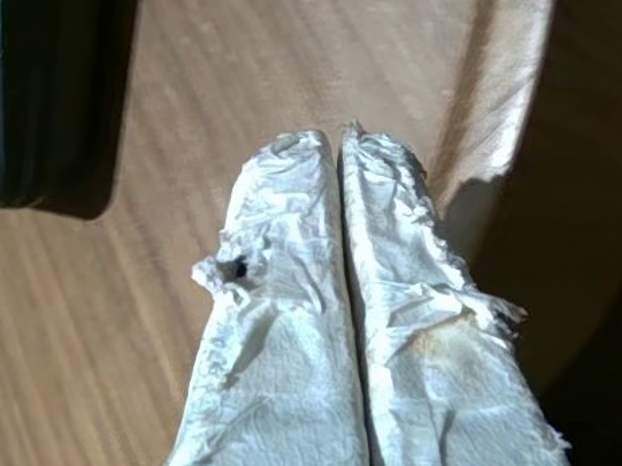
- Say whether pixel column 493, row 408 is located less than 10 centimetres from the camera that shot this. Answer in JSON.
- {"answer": true}
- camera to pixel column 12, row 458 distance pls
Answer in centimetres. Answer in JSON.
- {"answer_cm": 22.9}
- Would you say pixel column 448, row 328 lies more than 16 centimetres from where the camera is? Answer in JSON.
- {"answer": false}
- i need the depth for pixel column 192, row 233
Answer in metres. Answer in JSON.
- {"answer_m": 0.196}
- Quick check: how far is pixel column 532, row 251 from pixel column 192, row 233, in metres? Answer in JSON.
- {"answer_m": 0.074}
